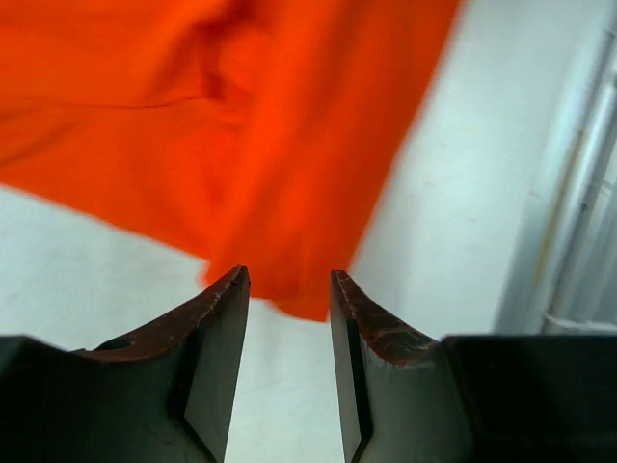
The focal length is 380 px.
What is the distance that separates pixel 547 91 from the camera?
22.7cm

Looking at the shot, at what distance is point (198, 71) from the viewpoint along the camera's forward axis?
8.35 inches

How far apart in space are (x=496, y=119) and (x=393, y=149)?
0.07 metres

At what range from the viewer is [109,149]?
0.23 metres

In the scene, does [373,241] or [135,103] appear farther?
[373,241]

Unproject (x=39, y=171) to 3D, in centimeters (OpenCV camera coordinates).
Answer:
(-16.2, -3.9, 23.1)

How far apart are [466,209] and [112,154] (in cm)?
22.5

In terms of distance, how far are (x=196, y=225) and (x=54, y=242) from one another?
98 mm

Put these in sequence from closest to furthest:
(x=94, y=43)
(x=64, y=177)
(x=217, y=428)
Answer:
(x=217, y=428) < (x=94, y=43) < (x=64, y=177)

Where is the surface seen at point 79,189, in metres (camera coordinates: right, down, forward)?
(-0.138, -0.028, 0.234)

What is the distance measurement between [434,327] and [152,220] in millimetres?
205

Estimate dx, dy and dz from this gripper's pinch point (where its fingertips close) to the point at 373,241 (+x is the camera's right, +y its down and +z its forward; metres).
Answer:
(0.053, -0.012, 0.101)

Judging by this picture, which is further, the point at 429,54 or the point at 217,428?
the point at 429,54

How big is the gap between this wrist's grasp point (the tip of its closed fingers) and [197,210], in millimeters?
112

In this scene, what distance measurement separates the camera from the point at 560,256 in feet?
0.87

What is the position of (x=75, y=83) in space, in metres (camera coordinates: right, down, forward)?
(-0.128, -0.086, 0.213)

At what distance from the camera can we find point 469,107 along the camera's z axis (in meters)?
0.23

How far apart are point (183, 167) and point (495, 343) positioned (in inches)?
8.65

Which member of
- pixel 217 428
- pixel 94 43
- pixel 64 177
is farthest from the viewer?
pixel 64 177

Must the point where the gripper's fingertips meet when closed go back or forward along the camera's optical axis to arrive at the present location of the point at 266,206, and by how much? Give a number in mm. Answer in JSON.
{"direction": "forward", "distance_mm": 71}

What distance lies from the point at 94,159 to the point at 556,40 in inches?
11.17

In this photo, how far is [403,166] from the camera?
0.780 feet

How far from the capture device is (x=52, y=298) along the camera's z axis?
26.0cm

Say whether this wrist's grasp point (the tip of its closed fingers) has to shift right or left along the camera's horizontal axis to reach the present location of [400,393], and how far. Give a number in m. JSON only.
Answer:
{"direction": "right", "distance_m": 0.018}

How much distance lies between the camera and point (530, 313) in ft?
0.92

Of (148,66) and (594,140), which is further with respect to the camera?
(594,140)

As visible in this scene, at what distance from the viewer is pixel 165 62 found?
206 millimetres
